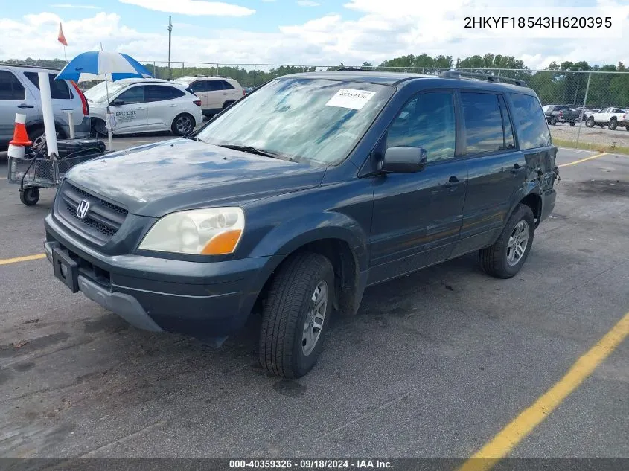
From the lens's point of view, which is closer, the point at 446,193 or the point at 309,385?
the point at 309,385

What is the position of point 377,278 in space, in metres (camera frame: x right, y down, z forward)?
(0.43, 0.30, 3.95)

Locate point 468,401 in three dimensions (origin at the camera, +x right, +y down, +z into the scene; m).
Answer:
(0.91, 0.98, 3.37)

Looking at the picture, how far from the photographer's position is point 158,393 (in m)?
3.20

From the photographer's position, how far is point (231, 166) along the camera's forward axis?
3.51 meters

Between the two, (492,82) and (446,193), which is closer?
(446,193)

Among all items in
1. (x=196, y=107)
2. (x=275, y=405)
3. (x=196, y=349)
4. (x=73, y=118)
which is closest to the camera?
(x=275, y=405)

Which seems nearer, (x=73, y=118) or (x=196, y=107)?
(x=73, y=118)

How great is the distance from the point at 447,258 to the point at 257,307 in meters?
1.97

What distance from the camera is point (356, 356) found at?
3.82 meters

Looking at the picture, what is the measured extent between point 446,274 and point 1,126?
883cm

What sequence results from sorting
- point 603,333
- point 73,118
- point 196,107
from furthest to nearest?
point 196,107 > point 73,118 > point 603,333

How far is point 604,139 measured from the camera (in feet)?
83.9

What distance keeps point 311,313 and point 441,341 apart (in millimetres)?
1237

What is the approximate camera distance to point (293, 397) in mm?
3275

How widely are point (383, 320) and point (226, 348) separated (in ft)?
4.28

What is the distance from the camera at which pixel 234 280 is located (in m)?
2.91

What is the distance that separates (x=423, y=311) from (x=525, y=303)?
3.38 ft

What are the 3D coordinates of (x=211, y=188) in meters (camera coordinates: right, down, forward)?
(-0.56, -0.26, 3.10)

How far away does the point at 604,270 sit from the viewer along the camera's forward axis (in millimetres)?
6105

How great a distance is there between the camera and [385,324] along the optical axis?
171 inches

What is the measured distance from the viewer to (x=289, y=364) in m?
3.29

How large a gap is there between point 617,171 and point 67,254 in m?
14.0
